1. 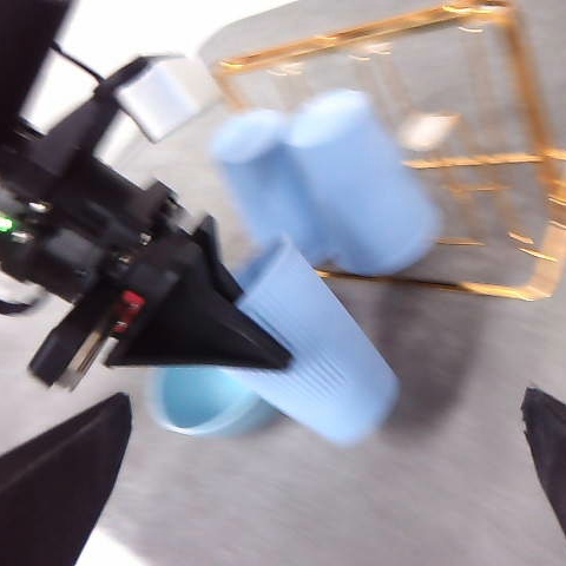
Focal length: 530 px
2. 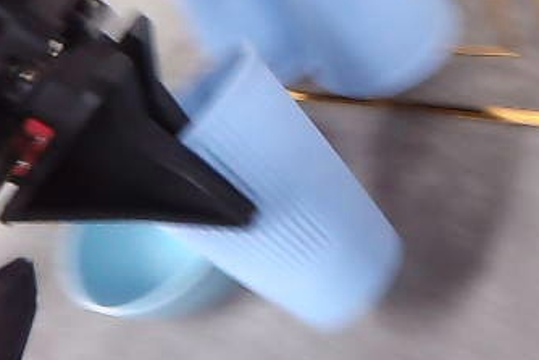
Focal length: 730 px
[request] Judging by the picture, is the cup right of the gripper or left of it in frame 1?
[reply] Right.
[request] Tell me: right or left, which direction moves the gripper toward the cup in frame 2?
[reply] Right.
